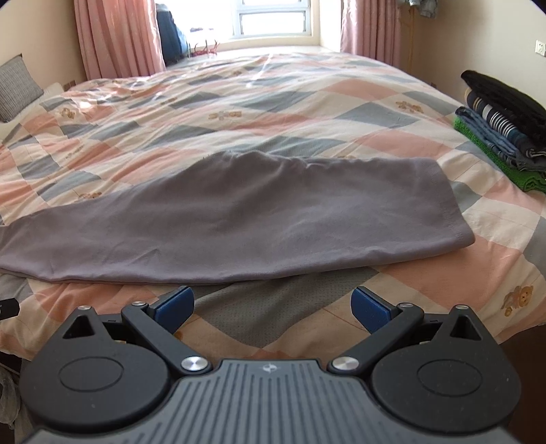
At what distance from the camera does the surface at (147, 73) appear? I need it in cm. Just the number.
159.8
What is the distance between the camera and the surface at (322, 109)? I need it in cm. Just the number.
55.1
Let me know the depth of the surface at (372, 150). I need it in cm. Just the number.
39.4
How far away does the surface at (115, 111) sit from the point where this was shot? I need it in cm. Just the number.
79.2
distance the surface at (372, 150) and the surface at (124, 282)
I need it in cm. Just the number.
41.7
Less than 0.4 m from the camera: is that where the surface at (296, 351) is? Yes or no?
yes
